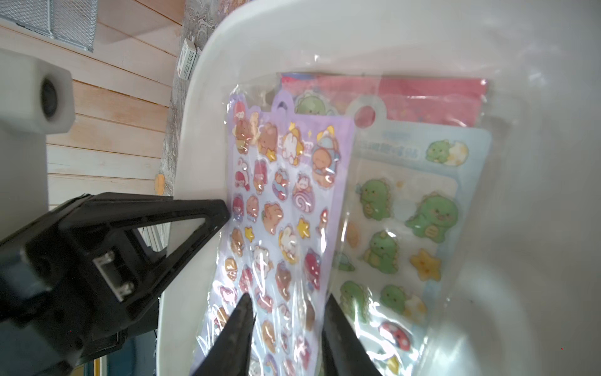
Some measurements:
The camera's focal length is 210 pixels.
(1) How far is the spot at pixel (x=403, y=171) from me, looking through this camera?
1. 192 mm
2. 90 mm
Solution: 2
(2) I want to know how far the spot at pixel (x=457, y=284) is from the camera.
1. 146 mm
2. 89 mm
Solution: 2
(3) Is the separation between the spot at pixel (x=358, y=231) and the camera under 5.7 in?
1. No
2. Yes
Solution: 2
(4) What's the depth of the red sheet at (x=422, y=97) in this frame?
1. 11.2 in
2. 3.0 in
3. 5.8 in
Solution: 2
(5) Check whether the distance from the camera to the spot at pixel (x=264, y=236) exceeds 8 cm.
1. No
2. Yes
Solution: 2
